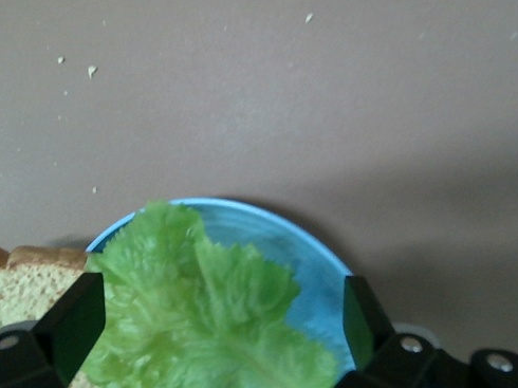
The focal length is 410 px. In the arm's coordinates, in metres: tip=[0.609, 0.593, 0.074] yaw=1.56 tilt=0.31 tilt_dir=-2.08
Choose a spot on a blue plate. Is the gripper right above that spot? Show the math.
Blue plate: at (233, 221)
Spot straight below the gripper: (255, 257)
Error right in the picture ≈ -0.017 m
Error up in the picture ≈ 0.014 m
Picture right, in the arm's axes = (cos(yaw), sin(yaw)) = (cos(1.56), sin(1.56)) = (0.011, 1.000)
Picture up, in the arm's axes = (-sin(yaw), cos(yaw)) = (-1.000, 0.011)
Move = error right × picture right + error up × picture up = -0.017 × (0.011, 1.000) + 0.014 × (-1.000, 0.011) = (-0.014, -0.017) m
Goal = tip + move = (0.609, 0.593) + (-0.014, -0.017) = (0.595, 0.576) m
Length of the move = √((-0.014)² + (-0.017)²) = 0.022 m
Lined up (within 0.02 m)? 0.022 ≥ 0.02, so no
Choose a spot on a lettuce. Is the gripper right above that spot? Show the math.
Lettuce: at (197, 308)
Spot straight below the gripper: (255, 257)
Error right in the picture ≈ -0.029 m
Error up in the picture ≈ -0.025 m
Picture right, in the arm's axes = (cos(yaw), sin(yaw)) = (cos(1.56), sin(1.56)) = (0.011, 1.000)
Picture up, in the arm's axes = (-sin(yaw), cos(yaw)) = (-1.000, 0.011)
Move = error right × picture right + error up × picture up = -0.029 × (0.011, 1.000) + (-0.025) × (-1.000, 0.011) = (0.025, -0.029) m
Goal = tip + move = (0.609, 0.593) + (0.025, -0.029) = (0.634, 0.564) m
Length of the move = √(0.025² + (-0.029)²) = 0.038 m
Lined up (within 0.02 m)? 0.038 ≥ 0.02, so no
